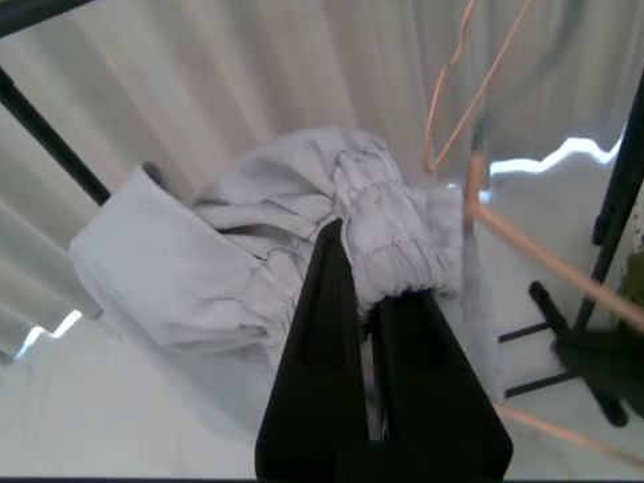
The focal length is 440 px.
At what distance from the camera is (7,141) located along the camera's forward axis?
3.672ft

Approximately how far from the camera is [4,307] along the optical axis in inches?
59.27

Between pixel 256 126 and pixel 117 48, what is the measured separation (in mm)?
392

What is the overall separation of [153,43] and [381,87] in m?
0.604

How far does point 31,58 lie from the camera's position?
0.965m

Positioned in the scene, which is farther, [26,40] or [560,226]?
[560,226]

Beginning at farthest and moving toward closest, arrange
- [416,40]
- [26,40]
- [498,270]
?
[498,270] > [416,40] > [26,40]

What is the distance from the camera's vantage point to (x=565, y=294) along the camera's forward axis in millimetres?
1230

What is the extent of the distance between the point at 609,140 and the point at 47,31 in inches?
65.47

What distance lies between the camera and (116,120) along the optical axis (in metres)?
1.130

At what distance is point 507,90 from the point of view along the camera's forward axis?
4.199 ft

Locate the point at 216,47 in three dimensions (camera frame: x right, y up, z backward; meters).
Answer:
(-0.256, 0.472, -1.052)

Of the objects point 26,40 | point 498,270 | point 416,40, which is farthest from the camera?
point 498,270

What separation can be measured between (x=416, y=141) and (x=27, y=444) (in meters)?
1.609

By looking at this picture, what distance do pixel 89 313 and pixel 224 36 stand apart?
1148 mm

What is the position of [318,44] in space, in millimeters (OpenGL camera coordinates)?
(-8, 498, -1098)

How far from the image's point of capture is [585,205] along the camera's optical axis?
1.391m

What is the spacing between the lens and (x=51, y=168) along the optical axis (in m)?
1.200

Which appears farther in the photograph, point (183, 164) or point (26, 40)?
point (183, 164)

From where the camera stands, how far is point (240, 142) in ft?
4.144

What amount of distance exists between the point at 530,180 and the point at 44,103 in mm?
1482

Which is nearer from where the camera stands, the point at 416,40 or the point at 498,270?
the point at 416,40

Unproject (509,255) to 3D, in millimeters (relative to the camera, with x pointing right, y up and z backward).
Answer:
(584, -45, -1351)
